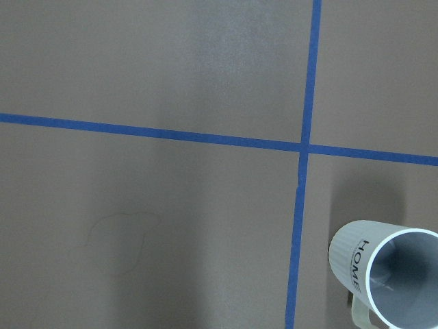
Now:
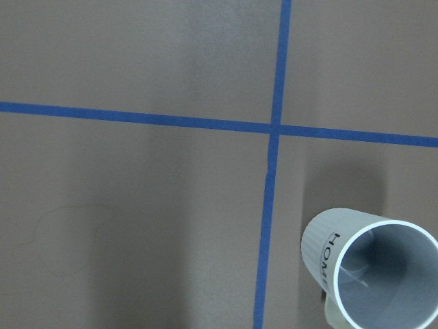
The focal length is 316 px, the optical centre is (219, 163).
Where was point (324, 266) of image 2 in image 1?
[355, 269]
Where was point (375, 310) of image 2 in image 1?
[400, 311]
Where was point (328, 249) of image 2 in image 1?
[359, 254]
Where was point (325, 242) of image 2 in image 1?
[354, 249]
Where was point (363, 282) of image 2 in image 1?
[388, 286]
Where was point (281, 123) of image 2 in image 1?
[310, 142]
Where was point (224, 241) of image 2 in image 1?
[259, 248]
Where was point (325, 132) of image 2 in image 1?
[349, 151]
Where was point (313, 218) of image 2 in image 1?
[340, 228]
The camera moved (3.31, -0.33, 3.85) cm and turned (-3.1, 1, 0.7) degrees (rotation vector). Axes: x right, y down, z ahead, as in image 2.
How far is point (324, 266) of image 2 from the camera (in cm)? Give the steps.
Same point in image 1: (355, 269)
Lens distortion: small
Corrected for the turn = (355, 269) rotated by (3.1, -1, -0.7) degrees = (348, 248)
Disparity in x = 348 - 324 = 24 px
Pixels from centre = 348 - 219 = 129 px
Depth = (focal length × move right - pixels from centre × move ahead) / disparity = (316 × 3.31 - 129 × 3.85) / 24 = (1045.96 - 496.65) / 24 = 549.31 / 24 = 22.9 cm
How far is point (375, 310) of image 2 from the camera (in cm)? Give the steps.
Same point in image 1: (400, 311)
Lens distortion: small
Corrected for the turn = (400, 311) rotated by (3.1, -1, -0.7) degrees = (390, 287)
Disparity in y = 287 - 310 = -23 px
Pixels from centre = 287 - 163 = 124 px
Depth = (focal length × move down - pixels from centre × move ahead) / disparity = (316 × (-0.33) - 124 × 3.85) / (-23) = (-104.28 - 477.4) / (-23) = -581.68 / (-23) = 25.3 cm
